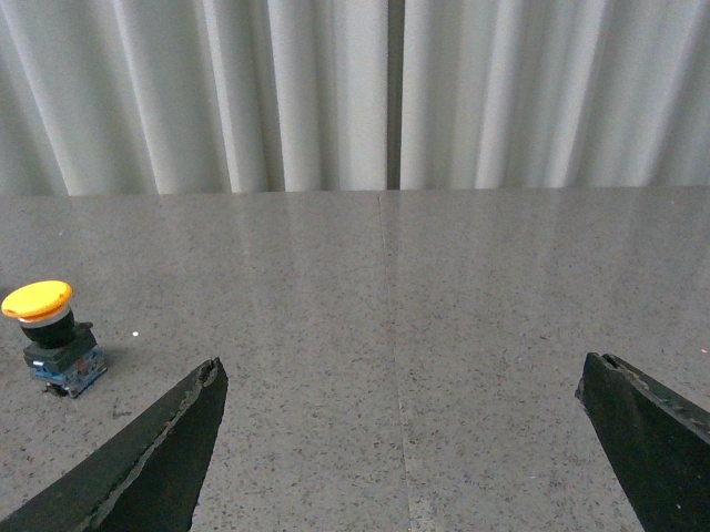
What's the lateral misalignment of the yellow button relative to the jaws?
1: 8.3 inches left
2: 8.3 inches right
1
Tell me the along-axis distance from the gripper's tips to the yellow button.
1: 41.8 inches
2: 6.1 inches
3: 11.5 inches
4: 22.0 inches
2
